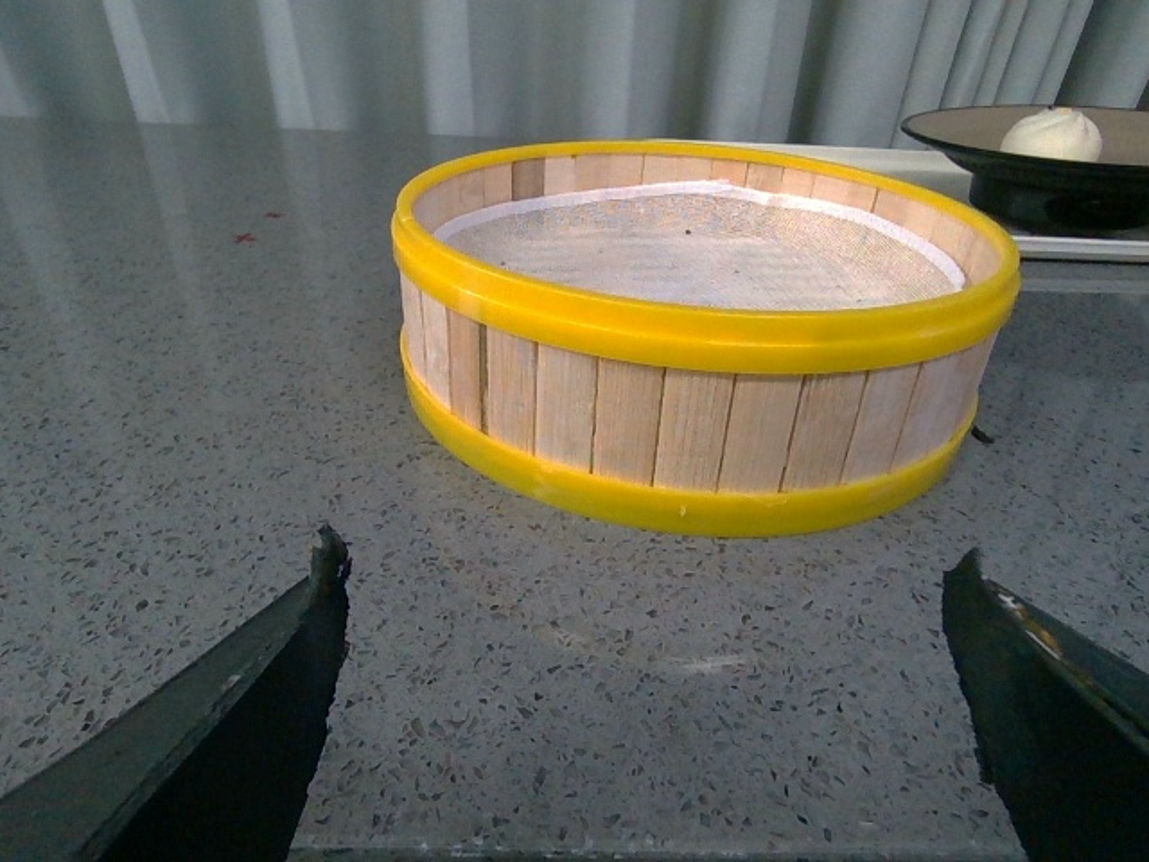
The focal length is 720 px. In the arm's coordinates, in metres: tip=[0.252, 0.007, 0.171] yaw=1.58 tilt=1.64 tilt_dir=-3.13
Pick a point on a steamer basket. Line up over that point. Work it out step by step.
Steamer basket: at (701, 360)
Spot straight below the gripper: (614, 853)
Offset right in the picture: about 0.022 m
Offset up in the picture: about 0.082 m
Picture right, in the arm's axes = (cos(yaw), sin(yaw)) = (cos(1.58), sin(1.58)) = (-0.009, 1.000)
Picture up, in the arm's axes = (-sin(yaw), cos(yaw)) = (-1.000, -0.009)
Move = offset right * picture right + offset up * picture up = 0.022 * (-0.009, 1.000) + 0.082 * (-1.000, -0.009) = (-0.082, 0.021) m
Target = tip + move = (0.252, 0.007) + (-0.082, 0.021) = (0.170, 0.028) m
Distance to move = sqrt((-0.082)^2 + 0.021^2) = 0.085 m
Lined up already (within 0.02 m)? 0.085 >= 0.02, so no
